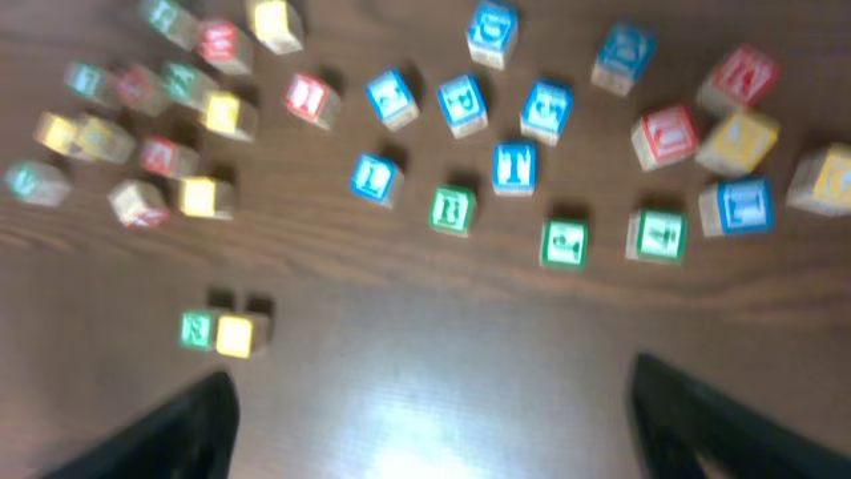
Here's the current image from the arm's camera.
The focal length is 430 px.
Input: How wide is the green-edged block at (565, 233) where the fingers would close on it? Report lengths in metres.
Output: 0.032 m.
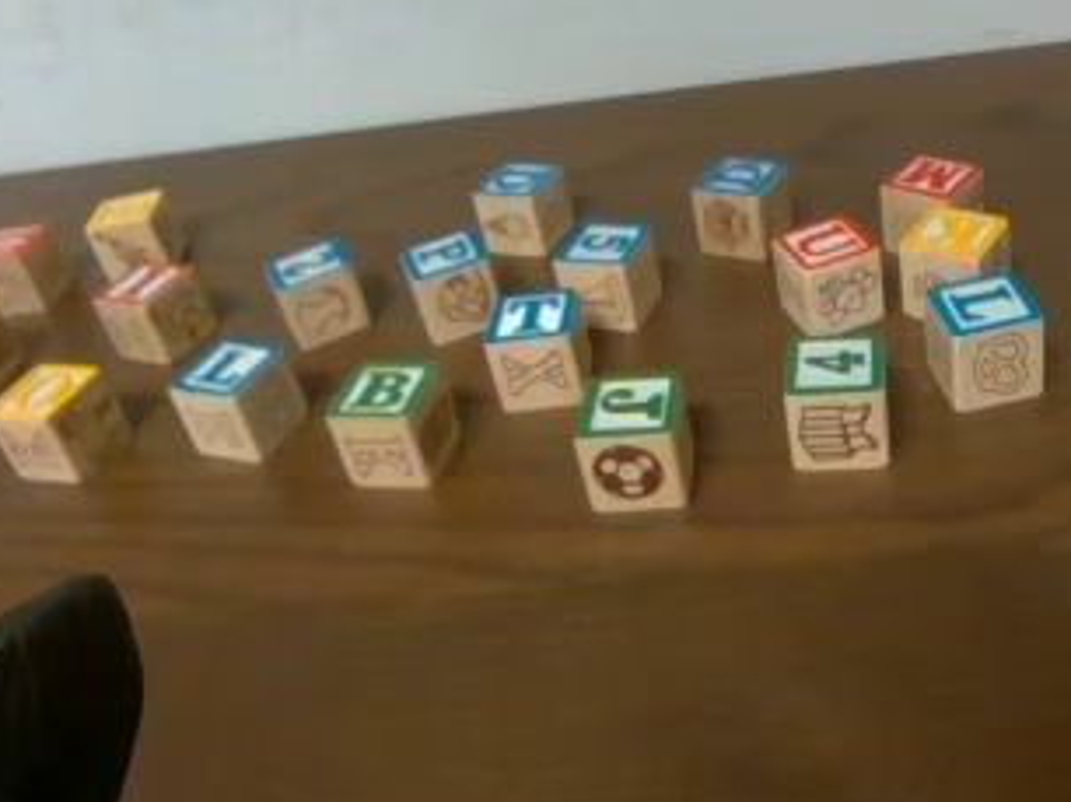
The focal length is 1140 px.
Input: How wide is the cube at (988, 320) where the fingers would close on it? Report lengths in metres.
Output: 0.037 m.
